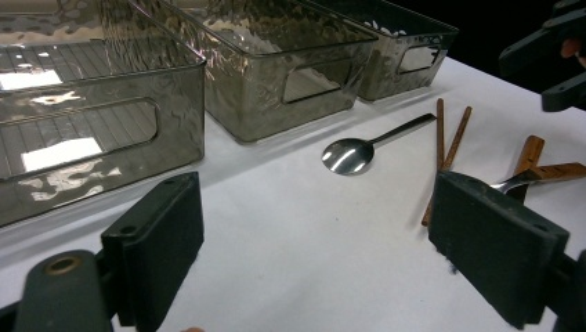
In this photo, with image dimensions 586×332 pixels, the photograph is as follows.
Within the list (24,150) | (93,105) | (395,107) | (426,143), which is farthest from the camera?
(395,107)

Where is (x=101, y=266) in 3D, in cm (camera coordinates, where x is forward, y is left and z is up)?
(6.3, 4.1, -2.1)

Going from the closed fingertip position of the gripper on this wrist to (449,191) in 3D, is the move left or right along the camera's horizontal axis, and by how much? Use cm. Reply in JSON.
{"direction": "right", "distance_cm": 3.5}

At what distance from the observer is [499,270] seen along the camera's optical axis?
0.230 feet

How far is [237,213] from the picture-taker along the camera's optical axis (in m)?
0.194

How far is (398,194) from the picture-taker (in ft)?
0.770

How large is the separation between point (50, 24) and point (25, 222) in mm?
265

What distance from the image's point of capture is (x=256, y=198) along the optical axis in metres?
0.207

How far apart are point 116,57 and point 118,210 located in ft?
0.726

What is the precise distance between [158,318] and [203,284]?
92 millimetres

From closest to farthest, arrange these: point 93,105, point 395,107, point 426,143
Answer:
1. point 93,105
2. point 426,143
3. point 395,107

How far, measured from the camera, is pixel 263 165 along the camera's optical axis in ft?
0.769

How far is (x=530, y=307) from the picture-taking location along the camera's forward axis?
0.065 m

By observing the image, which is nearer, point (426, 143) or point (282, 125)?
point (282, 125)

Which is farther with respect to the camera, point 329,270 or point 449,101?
point 449,101

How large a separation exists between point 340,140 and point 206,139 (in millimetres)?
118

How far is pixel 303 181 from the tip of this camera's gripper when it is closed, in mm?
115

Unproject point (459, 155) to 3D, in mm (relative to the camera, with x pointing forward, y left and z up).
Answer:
(295, -165, 11)

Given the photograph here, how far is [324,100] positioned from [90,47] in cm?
27.4

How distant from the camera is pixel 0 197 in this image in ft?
0.486

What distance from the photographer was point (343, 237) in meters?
0.193

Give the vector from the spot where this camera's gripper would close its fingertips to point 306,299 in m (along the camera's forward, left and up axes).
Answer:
(0.044, 0.003, -0.063)

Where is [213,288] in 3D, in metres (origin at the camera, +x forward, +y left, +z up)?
(0.154, 0.041, -0.063)

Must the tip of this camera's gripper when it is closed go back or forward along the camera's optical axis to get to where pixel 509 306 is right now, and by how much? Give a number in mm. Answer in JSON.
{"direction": "back", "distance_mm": 45}

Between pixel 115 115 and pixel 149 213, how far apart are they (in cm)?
21.5

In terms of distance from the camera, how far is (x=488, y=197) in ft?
0.247

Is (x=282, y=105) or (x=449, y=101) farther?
(x=449, y=101)
